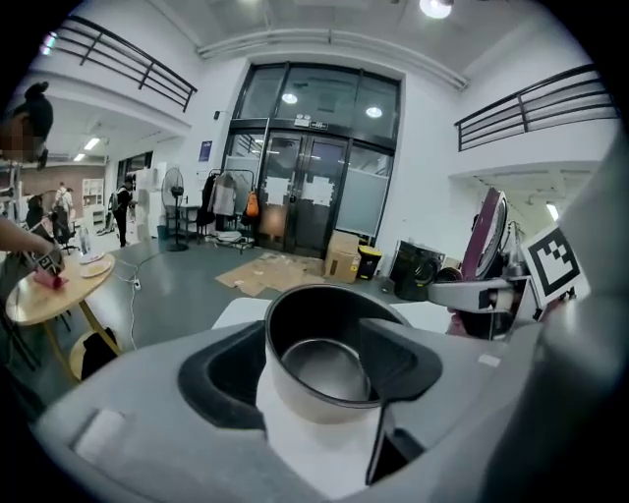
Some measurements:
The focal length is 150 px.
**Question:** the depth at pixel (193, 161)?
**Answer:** 7.8 feet.

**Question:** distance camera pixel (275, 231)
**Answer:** 9.9 feet.

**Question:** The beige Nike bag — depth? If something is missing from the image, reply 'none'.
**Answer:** none

